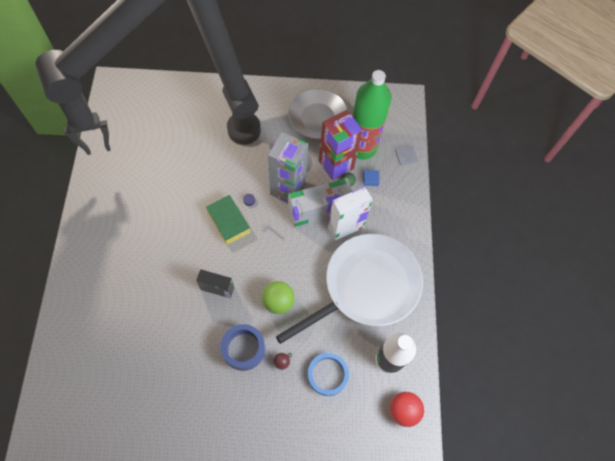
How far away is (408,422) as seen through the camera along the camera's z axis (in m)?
1.271

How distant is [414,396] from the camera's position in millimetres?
1293

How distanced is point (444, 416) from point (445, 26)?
1.745m

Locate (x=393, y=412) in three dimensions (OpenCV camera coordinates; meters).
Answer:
(0.193, 0.409, 1.287)

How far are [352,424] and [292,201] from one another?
55.2 cm

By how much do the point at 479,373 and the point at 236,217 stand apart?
3.651 feet

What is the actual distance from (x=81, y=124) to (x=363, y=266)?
75.1 centimetres

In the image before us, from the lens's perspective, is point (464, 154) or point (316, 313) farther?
point (464, 154)

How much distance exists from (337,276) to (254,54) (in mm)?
1460

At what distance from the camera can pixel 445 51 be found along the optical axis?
2.610 m

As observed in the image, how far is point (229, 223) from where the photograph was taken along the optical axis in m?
1.476

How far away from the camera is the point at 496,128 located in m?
2.454

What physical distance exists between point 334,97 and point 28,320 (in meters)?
1.348

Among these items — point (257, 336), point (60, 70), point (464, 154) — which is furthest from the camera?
point (464, 154)

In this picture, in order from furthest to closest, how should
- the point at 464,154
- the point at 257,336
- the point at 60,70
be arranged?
the point at 464,154 → the point at 257,336 → the point at 60,70

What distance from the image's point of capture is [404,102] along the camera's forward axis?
5.529 feet

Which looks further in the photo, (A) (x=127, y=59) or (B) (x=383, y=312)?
(A) (x=127, y=59)

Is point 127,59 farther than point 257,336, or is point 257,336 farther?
point 127,59

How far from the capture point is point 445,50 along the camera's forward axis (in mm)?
2613

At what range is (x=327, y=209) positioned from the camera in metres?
1.463

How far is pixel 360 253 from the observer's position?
1486 millimetres

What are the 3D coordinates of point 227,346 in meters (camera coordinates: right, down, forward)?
(-0.190, 0.277, 1.369)

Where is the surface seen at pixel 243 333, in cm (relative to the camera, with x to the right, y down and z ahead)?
(-15.5, 24.8, 138.6)
